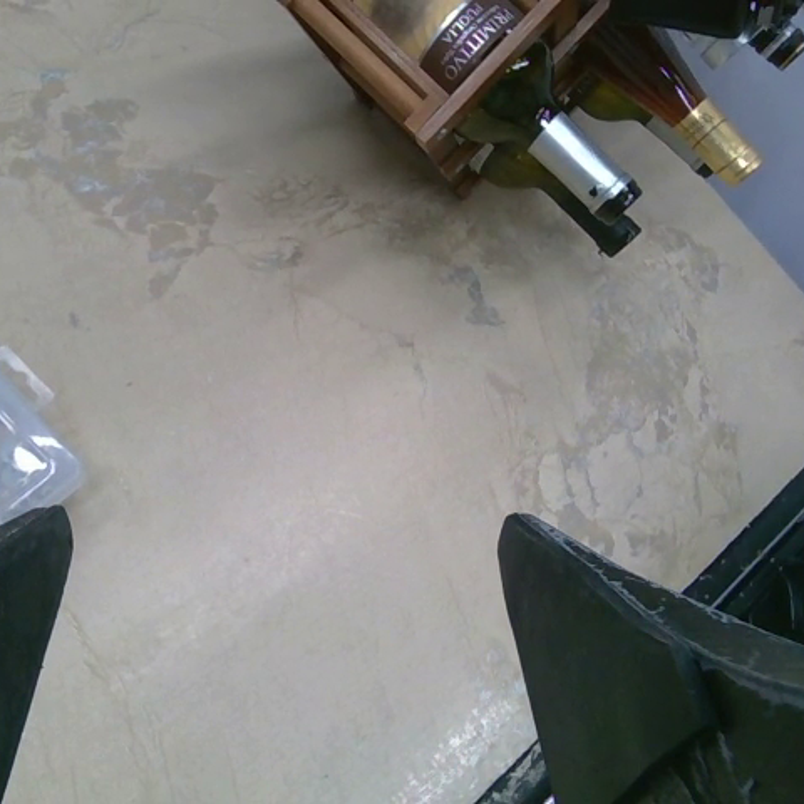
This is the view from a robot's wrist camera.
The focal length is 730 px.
How far away is the label at pixel <464, 54> from the hand's fingertips? Roughly 34.7 cm.
